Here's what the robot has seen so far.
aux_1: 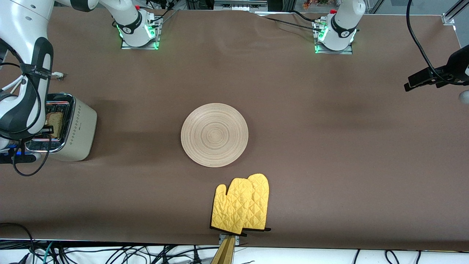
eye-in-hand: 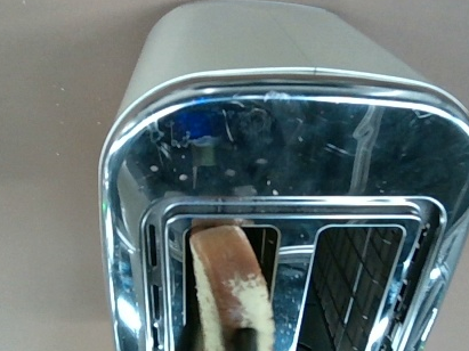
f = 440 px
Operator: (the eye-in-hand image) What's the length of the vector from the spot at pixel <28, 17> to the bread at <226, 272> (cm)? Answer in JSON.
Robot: {"answer_cm": 23.2}
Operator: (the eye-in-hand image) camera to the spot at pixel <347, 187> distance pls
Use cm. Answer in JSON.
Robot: {"answer_cm": 16.0}
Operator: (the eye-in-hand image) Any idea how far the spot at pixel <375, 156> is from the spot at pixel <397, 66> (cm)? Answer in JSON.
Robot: {"answer_cm": 4.4}
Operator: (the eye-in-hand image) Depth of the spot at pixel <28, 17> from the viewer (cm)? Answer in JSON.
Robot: {"answer_cm": 29.2}
